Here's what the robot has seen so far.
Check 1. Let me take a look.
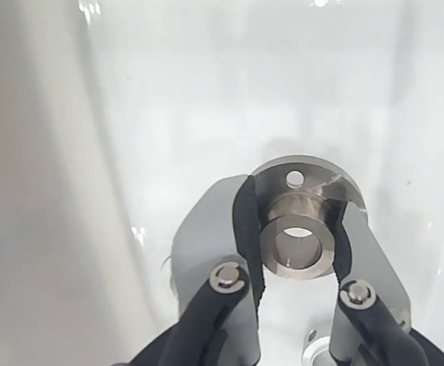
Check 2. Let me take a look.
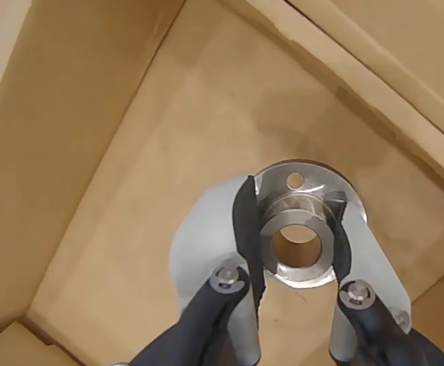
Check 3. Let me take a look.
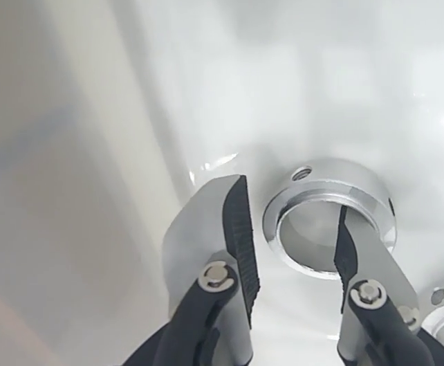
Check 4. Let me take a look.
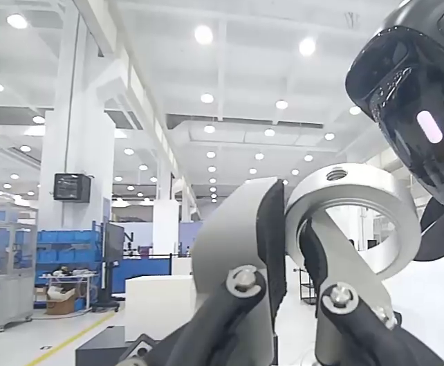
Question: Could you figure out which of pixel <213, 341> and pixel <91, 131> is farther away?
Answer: pixel <91, 131>

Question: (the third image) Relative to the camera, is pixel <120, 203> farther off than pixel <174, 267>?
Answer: Yes.

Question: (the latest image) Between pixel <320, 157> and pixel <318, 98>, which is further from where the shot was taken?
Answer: pixel <320, 157>

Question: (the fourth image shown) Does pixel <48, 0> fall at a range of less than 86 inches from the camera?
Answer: No.

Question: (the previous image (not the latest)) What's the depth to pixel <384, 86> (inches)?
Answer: 3.7

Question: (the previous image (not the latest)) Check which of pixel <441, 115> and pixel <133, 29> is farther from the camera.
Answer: pixel <133, 29>

